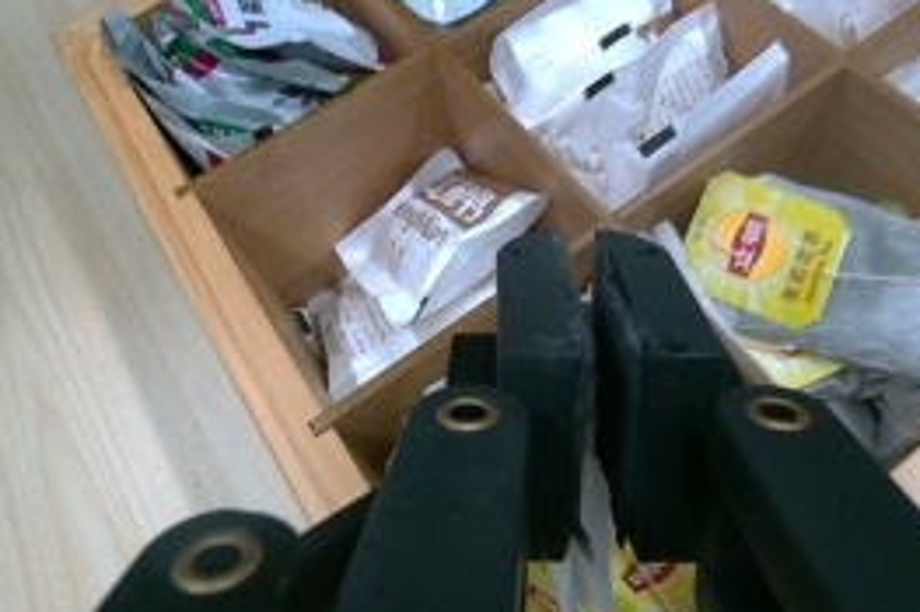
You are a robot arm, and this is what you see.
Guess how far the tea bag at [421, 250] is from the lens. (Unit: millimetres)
183
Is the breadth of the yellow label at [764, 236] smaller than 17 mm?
no
